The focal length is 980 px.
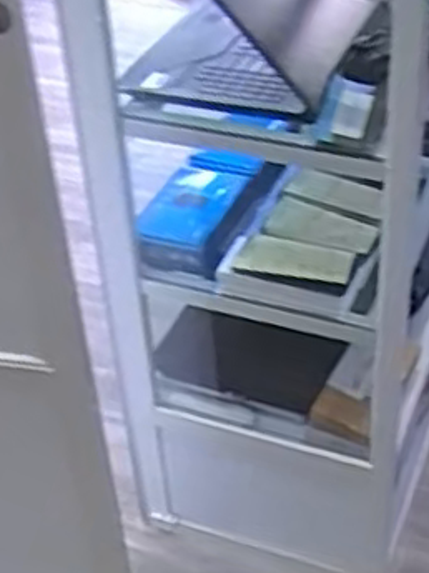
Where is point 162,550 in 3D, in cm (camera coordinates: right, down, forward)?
(-8.5, 43.1, 161.6)

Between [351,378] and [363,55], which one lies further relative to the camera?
[351,378]

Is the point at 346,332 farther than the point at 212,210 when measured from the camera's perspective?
No

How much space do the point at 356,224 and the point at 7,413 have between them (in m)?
0.544

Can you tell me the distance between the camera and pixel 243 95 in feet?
3.720

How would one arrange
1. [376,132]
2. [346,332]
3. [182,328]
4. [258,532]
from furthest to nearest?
[258,532], [182,328], [346,332], [376,132]

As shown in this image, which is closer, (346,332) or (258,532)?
(346,332)

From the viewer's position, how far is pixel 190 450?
153.1cm

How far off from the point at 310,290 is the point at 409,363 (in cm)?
26.1

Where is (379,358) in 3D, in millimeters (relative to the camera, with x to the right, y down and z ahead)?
(220, 96, 1288)

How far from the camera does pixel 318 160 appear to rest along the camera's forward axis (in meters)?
1.114

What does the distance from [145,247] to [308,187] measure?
271mm

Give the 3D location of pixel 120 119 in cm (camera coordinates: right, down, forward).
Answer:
(-11.2, -20.0, 116.9)

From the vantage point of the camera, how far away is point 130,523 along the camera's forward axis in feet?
5.389

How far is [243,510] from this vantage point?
61.71 inches

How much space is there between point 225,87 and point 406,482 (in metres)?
0.723

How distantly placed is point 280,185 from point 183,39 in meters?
0.254

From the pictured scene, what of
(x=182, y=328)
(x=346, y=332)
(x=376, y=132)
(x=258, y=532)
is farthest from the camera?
(x=258, y=532)

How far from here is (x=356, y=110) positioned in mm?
1114

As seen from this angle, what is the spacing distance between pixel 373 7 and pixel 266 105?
0.251 m

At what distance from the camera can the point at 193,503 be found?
1597 mm

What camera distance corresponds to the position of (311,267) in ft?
3.992

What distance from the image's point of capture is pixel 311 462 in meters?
1.459
